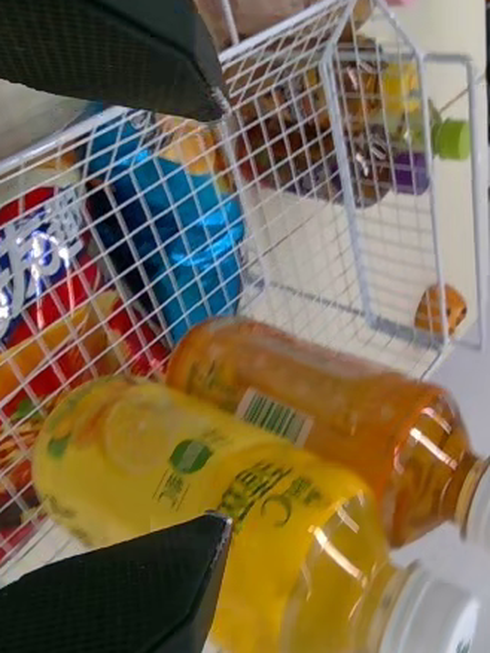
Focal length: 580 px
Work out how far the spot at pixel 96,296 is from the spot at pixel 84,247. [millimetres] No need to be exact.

34

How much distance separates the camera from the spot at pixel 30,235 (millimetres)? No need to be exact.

290

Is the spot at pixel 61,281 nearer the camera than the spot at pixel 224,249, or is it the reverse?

spot at pixel 61,281

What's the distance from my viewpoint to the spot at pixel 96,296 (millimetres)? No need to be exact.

337

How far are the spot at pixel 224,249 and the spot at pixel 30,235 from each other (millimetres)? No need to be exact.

116

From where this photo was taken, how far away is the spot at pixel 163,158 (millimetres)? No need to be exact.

313

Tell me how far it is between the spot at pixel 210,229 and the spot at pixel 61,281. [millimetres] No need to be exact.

93

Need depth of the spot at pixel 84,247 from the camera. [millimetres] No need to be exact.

315

